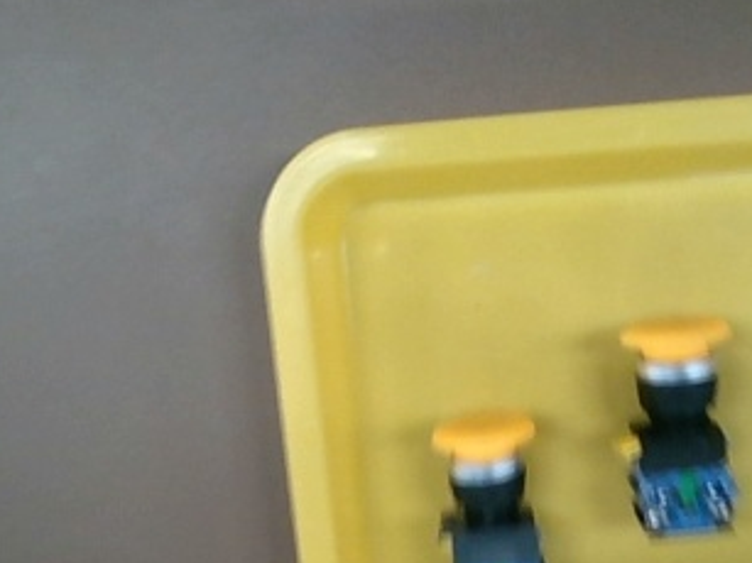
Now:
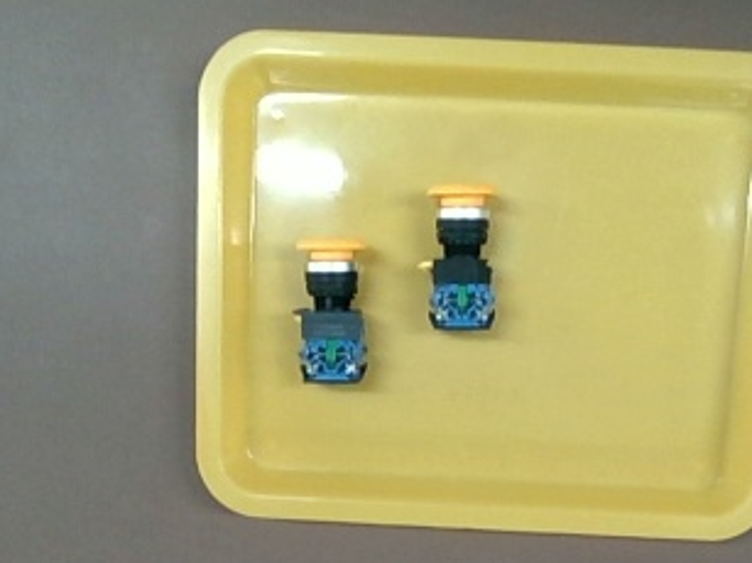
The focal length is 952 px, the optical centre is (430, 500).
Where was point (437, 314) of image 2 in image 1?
[650, 514]
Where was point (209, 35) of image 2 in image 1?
[265, 134]
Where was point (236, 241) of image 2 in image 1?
[339, 431]
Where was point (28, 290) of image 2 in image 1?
[56, 523]
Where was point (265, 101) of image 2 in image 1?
[358, 222]
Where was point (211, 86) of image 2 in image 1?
[279, 228]
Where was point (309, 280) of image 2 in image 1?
[458, 490]
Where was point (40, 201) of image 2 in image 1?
[54, 402]
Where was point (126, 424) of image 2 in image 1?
out of view
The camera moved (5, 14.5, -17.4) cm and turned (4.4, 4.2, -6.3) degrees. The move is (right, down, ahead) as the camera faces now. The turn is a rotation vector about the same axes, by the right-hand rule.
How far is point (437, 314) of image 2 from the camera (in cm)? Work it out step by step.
Same point in image 1: (650, 514)
Lens distortion: small
Corrected for the turn = (650, 514) rotated by (-4.4, -4.2, 6.3) degrees = (572, 607)
Shift in y = 607 - 314 = 293 px
Pixels from centre = 607 - 500 = 107 px
Depth = (focal length * move down - pixels from centre * move ahead) / shift = (952 * 14.5 - 107 * (-17.4)) / 293 = (13804 - (-1861.8)) / 293 = 15665.8 / 293 = 53.5 cm
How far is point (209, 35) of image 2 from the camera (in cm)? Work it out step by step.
Same point in image 1: (265, 134)
Lens distortion: small
Corrected for the turn = (265, 134) rotated by (-4.4, -4.2, 6.3) degrees = (235, 192)
Shift in y = 192 - 35 = 157 px
Pixels from centre = 192 - 500 = -308 px
Depth = (focal length * move down - pixels from centre * move ahead) / shift = (952 * 14.5 - (-308) * (-17.4)) / 157 = (13804 - 5359.2) / 157 = 8444.8 / 157 = 53.8 cm
